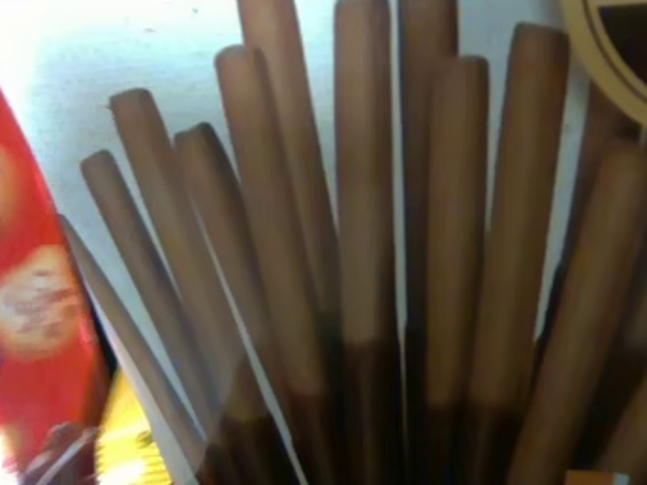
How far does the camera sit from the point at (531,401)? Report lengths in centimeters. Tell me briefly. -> The point at (531,401) lies at roughly 5.9 centimeters from the camera.
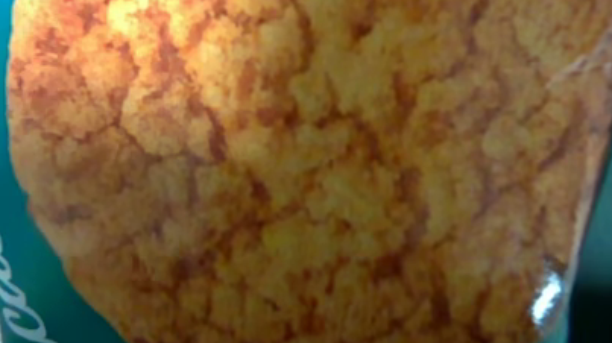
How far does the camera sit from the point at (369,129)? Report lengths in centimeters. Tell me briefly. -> The point at (369,129) lies at roughly 6.1 centimeters from the camera.
